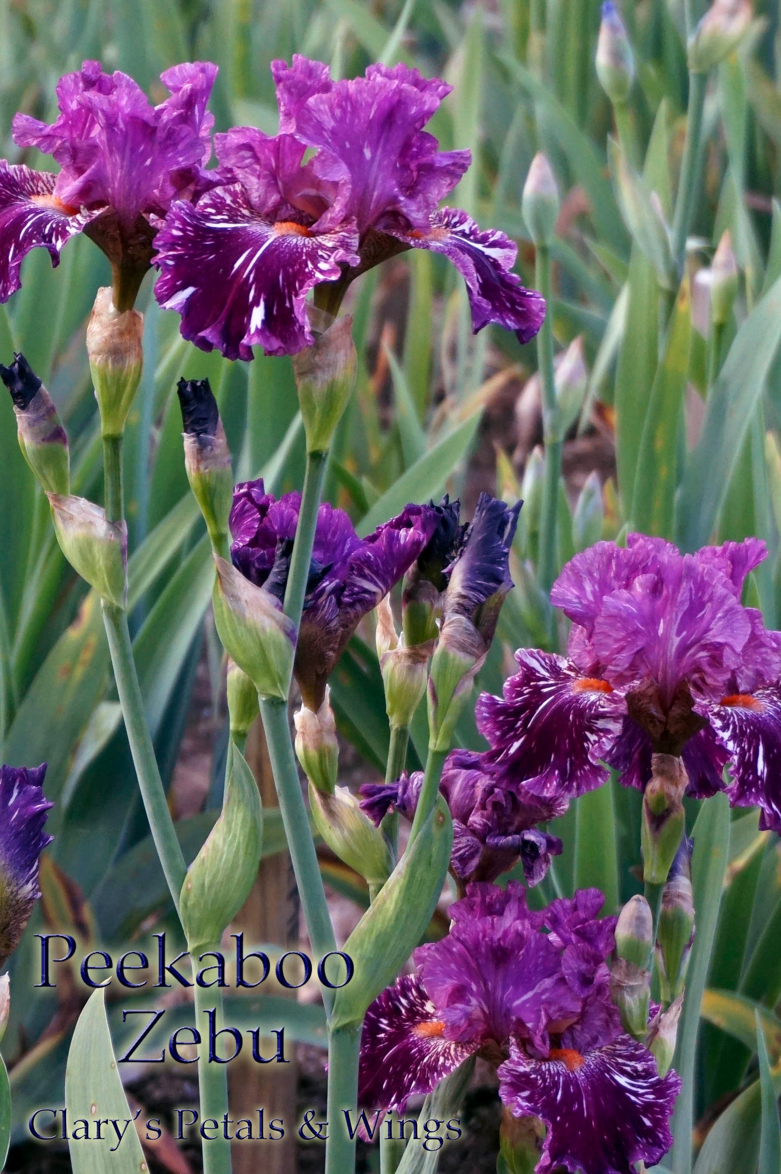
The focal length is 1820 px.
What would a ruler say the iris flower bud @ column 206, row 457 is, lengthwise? I'd put the iris flower bud @ column 206, row 457 at 5.0 centimetres.
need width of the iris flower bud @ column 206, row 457 My estimate is 1.3 centimetres.
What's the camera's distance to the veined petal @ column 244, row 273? It's about 49.8 centimetres away.
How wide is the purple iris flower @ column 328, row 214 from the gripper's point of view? About 9.2 centimetres across.
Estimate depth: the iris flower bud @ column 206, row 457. Somewhere near 52.5 centimetres.
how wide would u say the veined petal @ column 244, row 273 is That'd be about 5.0 centimetres.
